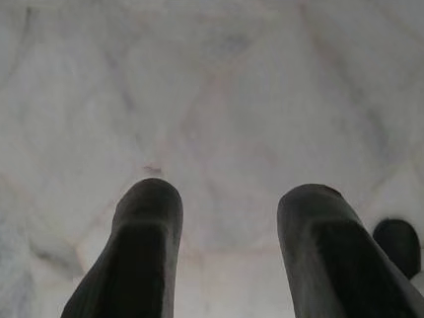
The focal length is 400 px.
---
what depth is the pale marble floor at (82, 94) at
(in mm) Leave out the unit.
691
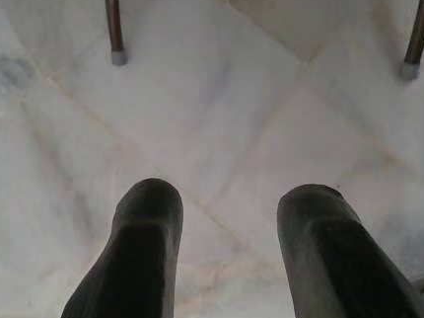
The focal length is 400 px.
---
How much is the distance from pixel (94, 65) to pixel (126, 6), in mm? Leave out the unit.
115
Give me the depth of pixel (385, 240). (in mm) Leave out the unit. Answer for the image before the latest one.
594
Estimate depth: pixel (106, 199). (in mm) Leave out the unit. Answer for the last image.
679
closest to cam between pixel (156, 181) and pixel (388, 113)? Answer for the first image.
pixel (156, 181)
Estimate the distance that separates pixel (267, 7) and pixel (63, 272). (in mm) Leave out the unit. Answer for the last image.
560
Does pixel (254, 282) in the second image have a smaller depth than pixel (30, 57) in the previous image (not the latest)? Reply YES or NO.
YES.
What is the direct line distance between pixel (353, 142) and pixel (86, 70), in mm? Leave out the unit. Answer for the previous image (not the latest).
455
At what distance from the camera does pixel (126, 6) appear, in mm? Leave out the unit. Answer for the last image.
697
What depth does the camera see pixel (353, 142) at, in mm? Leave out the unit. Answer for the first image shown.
617
